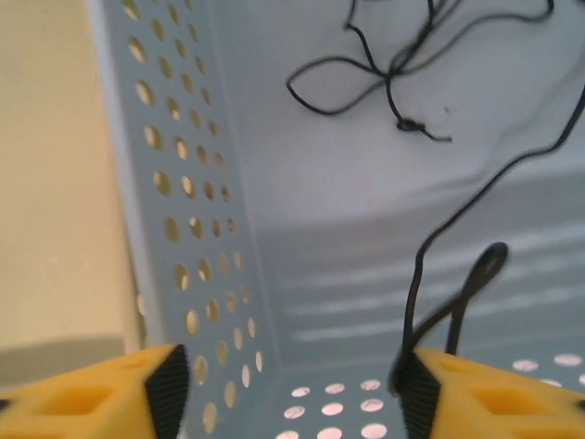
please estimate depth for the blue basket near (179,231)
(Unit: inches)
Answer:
4.8 in
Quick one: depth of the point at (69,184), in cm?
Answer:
20.2 cm
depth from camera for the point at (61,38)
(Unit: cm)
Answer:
20.2 cm
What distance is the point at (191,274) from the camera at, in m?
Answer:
0.122 m
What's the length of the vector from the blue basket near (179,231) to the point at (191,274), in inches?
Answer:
0.6 in
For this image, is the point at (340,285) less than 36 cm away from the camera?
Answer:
yep
